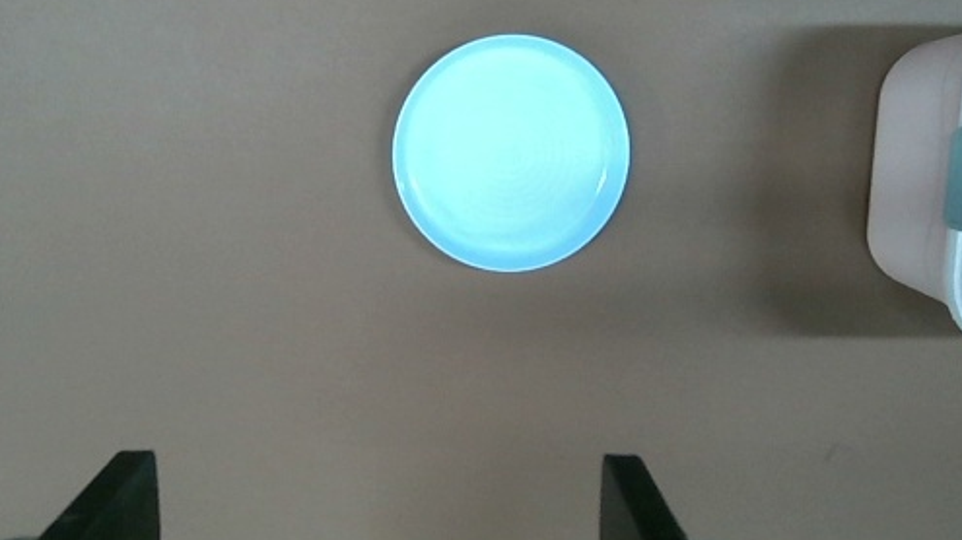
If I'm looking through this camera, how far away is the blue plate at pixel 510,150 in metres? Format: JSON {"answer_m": 0.604}
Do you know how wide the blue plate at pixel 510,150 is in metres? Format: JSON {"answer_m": 0.188}
